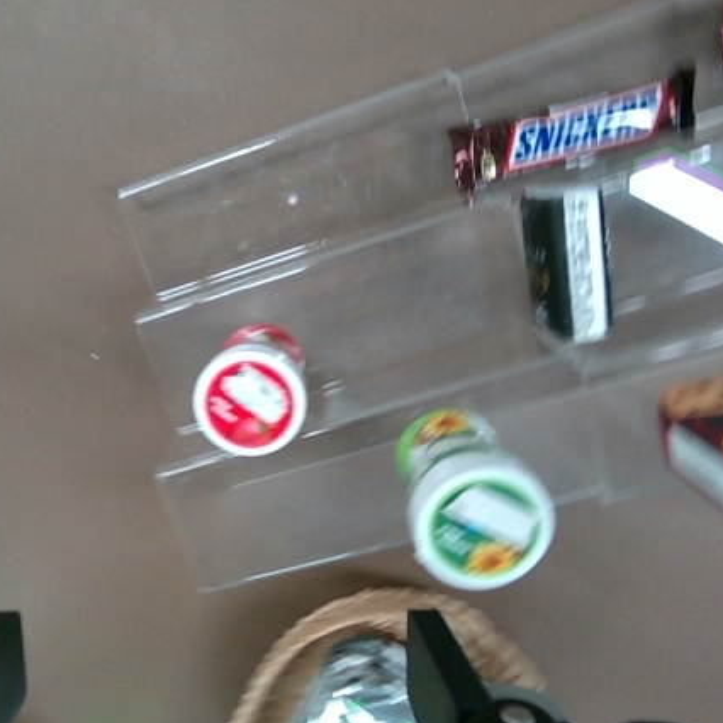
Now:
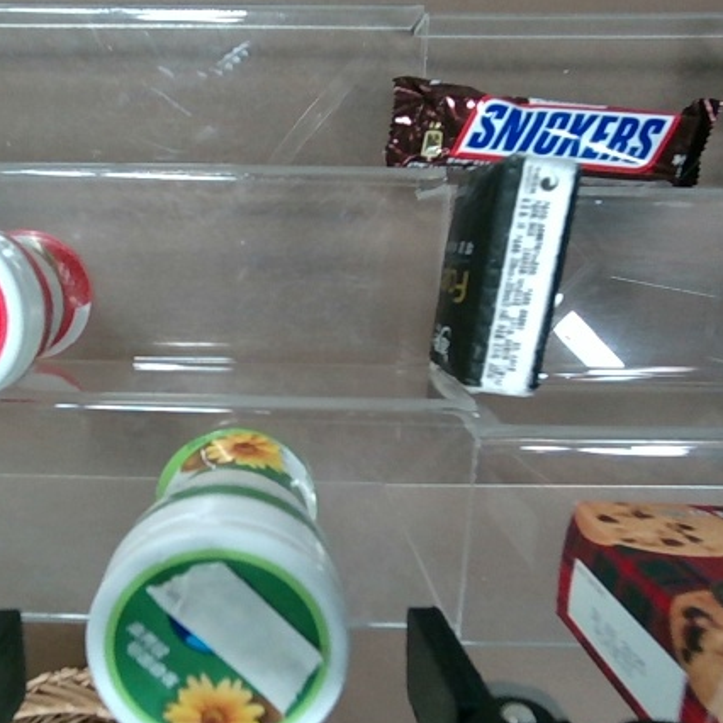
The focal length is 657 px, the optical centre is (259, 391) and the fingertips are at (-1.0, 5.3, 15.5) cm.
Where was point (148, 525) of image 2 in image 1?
[427, 481]
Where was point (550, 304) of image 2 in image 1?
[606, 275]
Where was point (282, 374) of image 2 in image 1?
[438, 362]
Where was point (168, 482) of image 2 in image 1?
[409, 456]
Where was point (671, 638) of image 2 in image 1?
out of view
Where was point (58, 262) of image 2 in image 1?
[281, 341]
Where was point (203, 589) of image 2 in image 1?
[470, 502]
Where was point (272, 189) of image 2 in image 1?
[395, 246]
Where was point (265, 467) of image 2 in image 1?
[464, 429]
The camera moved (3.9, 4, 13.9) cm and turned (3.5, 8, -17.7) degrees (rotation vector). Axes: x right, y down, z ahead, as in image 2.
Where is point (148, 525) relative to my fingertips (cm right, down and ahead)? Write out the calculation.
Match in image 1: (427, 481)
Lens distortion: small
Corrected for the turn = (427, 481) rotated by (-3.5, -8, 17.7) degrees = (294, 552)
Shift in x = 294 − 148 = 146 px
Pixels from centre = 294 − 259 = 35 px
Depth = (focal length × move right − pixels from centre × move ahead) / shift = (657 × 3.9 − 35 × 13.9) / 146 = (2562.3 − 486.5) / 146 = 2075.8 / 146 = 14.2 cm
Right of the camera = (x − centre x) × depth / focal length = (148 − 259) × 14.2 / 657 = -2.4 cm
Down from the camera = (y − centre y) × depth / focal length = (525 − 391) × 14.2 / 657 = 2.9 cm
From the fingertips = (right, down, depth) − fingertips = (-2.4, 2.9, 14.2) − (-1.0, 5.3, 15.5) = (-1.4, -2.4, -1.3) cm
Between the fingers? no
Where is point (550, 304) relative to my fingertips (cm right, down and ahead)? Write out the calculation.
Match in image 1: (606, 275)
Lens distortion: small
Corrected for the turn = (606, 275) rotated by (-3.5, -8, 17.7) degrees = (507, 411)
Shift in y = 411 − 304 = 107 px
Pixels from centre = 411 − 391 = 20 px
Depth = (focal length × move down − pixels from centre × move ahead) / shift = (657 × 4 − 20 × 13.9) / 107 = (2628 − 278) / 107 = 2350 / 107 = 22.0 cm
Right of the camera = (x − centre x) × depth / focal length = (550 − 259) × 22.0 / 657 = 9.7 cm
Down from the camera = (y − centre y) × depth / focal length = (304 − 391) × 22.0 / 657 = -2.9 cm
From the fingertips = (right, down, depth) − fingertips = (9.7, -2.9, 22.0) − (-1.0, 5.3, 15.5) = (10.7, -8.2, 6.5) cm
Between the fingers? no
